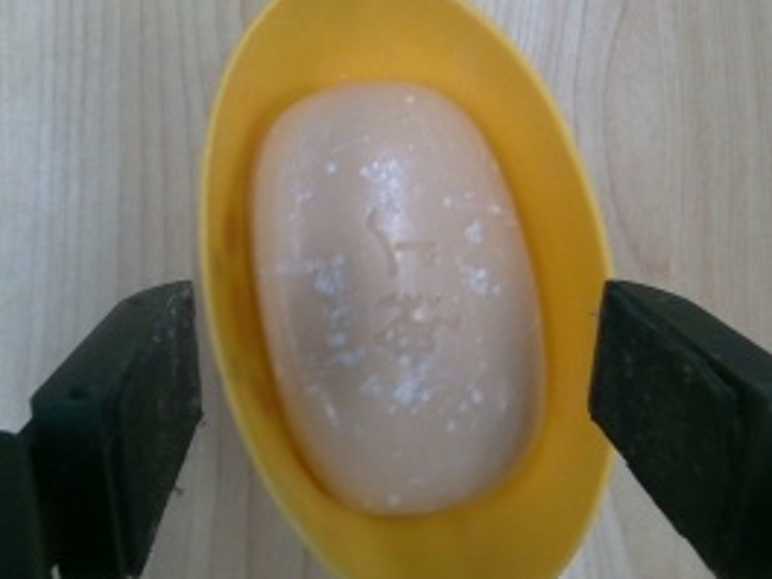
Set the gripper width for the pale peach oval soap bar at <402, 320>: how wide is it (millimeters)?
Best guess: 54 millimeters.
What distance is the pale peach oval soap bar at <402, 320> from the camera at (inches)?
Maybe 4.8 inches.
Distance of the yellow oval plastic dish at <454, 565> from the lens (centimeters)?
Depth: 12.3 centimeters.
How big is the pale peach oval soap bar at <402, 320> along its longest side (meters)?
Roughly 0.087 meters at its longest.
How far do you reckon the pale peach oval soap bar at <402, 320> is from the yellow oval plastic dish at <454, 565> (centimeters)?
Estimated: 4.9 centimeters.
